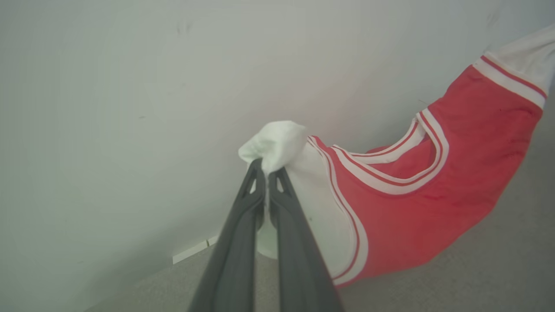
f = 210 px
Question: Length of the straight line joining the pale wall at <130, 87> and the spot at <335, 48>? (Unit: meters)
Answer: approx 0.320 meters

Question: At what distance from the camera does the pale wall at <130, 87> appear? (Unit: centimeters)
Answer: The camera is 29.2 centimeters from the pale wall at <130, 87>.

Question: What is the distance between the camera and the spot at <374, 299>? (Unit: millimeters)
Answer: 213 millimeters from the camera.

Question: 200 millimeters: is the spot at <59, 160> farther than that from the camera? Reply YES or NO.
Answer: YES

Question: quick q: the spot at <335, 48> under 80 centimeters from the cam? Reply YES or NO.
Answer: YES

